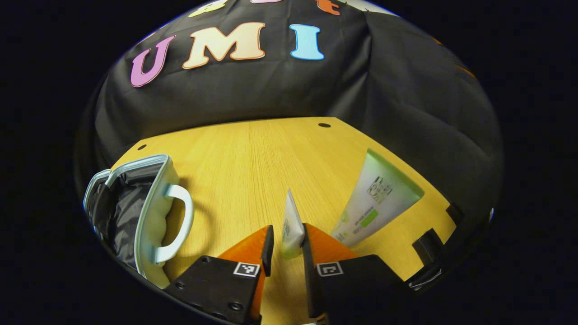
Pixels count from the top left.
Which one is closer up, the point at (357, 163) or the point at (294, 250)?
It's the point at (294, 250).
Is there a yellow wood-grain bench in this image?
yes
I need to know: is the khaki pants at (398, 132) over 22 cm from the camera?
This photo doesn't show any khaki pants.
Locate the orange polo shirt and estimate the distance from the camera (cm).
This photo doesn't show any orange polo shirt.
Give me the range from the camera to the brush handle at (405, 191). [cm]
I'd need a view that shows the brush handle, and this one doesn't.
